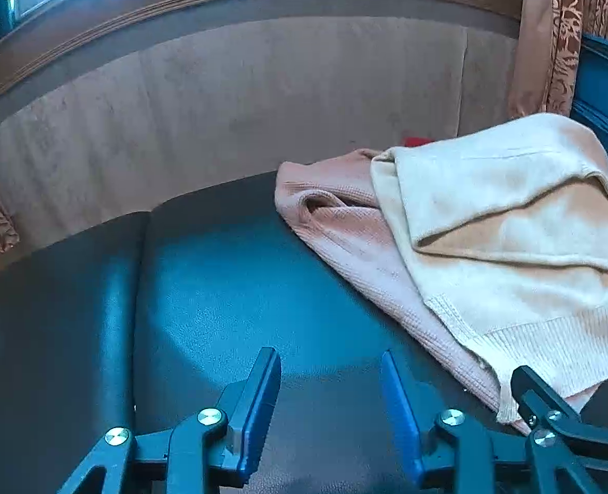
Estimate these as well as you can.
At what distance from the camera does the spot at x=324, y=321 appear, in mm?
I'd estimate 283 mm.
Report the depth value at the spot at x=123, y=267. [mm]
That's 369 mm.
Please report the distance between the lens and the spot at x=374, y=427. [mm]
That's 208 mm.
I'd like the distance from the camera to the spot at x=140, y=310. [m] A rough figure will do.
Its depth is about 0.32 m.
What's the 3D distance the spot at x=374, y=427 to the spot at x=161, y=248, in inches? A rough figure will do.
roughly 13 in
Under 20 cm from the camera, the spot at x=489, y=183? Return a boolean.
False
